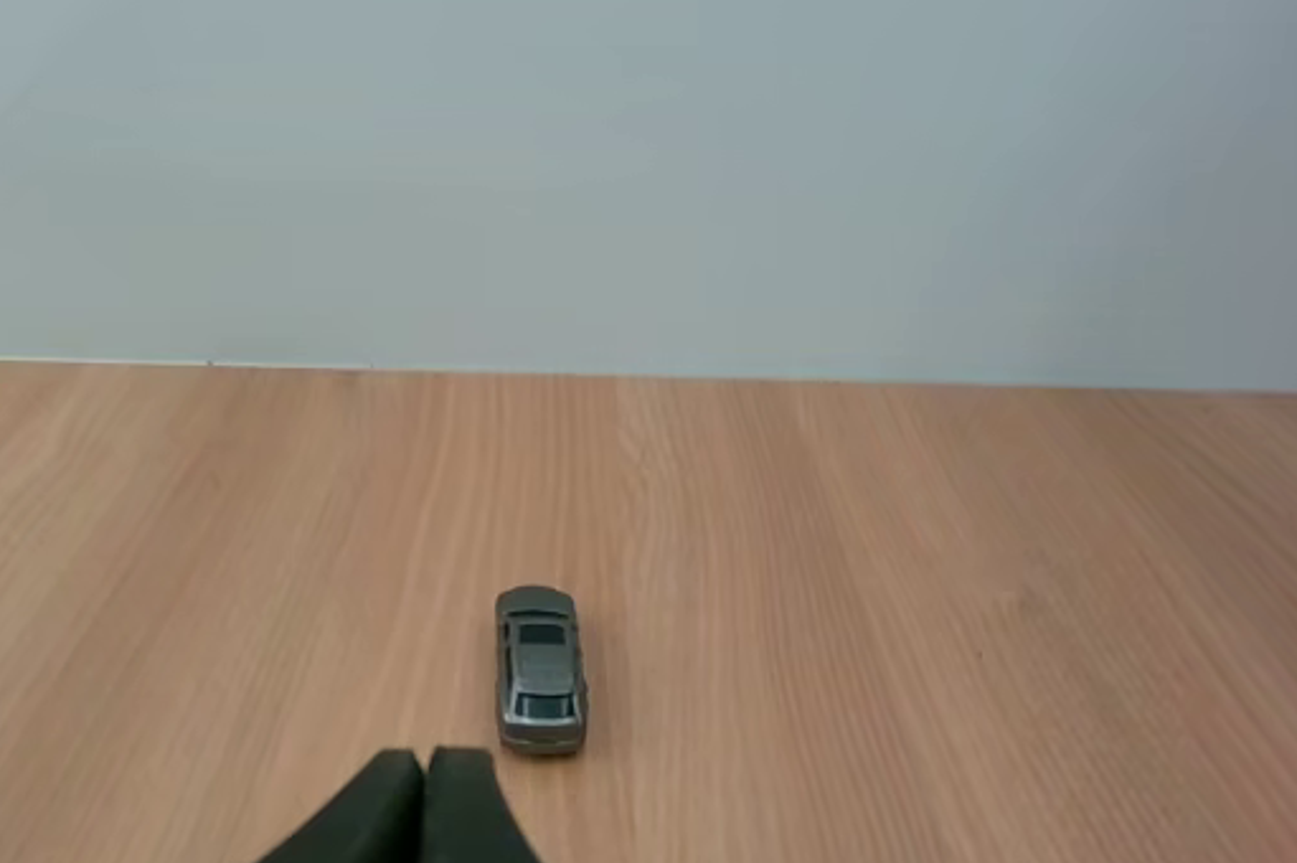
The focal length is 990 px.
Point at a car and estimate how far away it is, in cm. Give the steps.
Position in the image: (539, 630)
Edge pixels: (500, 671), (583, 669)
Apparent size = sqrt((583 - 500)^2 + (671 - 669)^2) = 83 px
Actual size ≈ 2.4 cm
Distance from the camera = focal length * actual size / apparent size = 990 * 2.4 / 83 = 28.6 cm
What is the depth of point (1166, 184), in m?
0.427
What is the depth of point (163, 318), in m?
0.476
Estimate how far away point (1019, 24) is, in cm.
39.1
